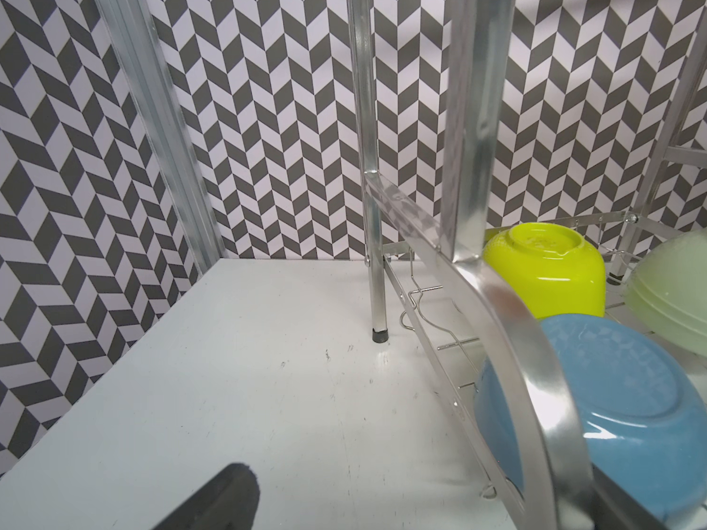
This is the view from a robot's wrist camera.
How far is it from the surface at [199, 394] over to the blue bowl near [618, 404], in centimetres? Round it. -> approx. 30 centimetres
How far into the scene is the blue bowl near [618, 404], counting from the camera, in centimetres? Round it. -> approx. 14 centimetres
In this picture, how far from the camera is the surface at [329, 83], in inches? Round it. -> approx. 16 inches
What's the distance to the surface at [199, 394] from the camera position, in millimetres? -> approx. 283 millimetres
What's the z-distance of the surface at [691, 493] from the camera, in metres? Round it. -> approx. 0.12 metres
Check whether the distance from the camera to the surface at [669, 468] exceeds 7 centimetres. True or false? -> true
